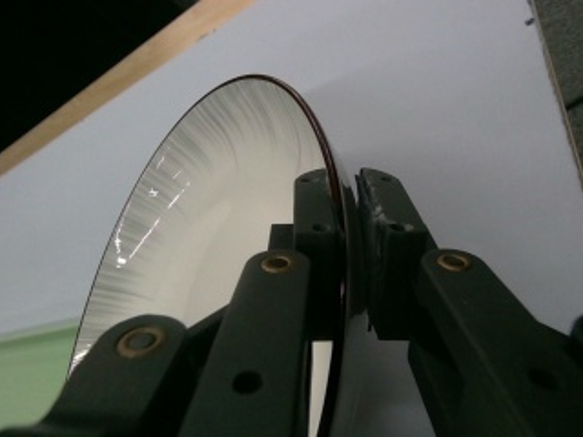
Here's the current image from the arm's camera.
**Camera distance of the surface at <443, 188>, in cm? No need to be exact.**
14cm

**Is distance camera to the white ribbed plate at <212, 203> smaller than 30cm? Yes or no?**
yes

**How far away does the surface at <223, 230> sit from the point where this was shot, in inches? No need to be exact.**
8in

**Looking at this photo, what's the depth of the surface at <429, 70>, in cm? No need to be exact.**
16cm

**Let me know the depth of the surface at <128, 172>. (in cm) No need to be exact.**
31cm

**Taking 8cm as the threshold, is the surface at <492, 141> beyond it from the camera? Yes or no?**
yes

